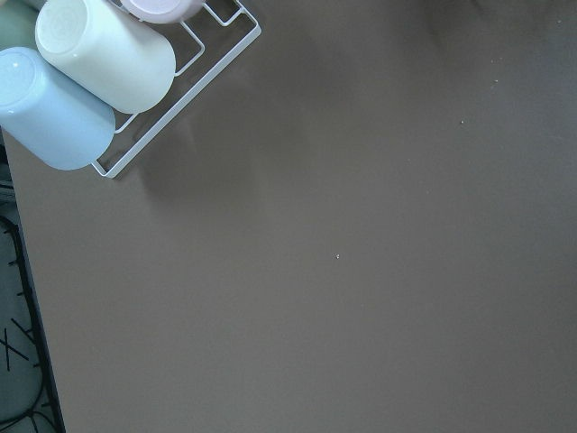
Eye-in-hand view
The cup rack at <148, 139> sits 0.445 m from the camera.
Between point <57, 352> and point <499, 200>, the lens is nearest to point <499, 200>.
The estimated depth of point <566, 334> from the camera is 0.365 m.
The photo places point <79, 120> at a depth of 0.330 m.
By my estimate, point <432, 112> is 0.397 m from the camera.
Along the camera's viewing axis, point <124, 349> is 0.439 m out.
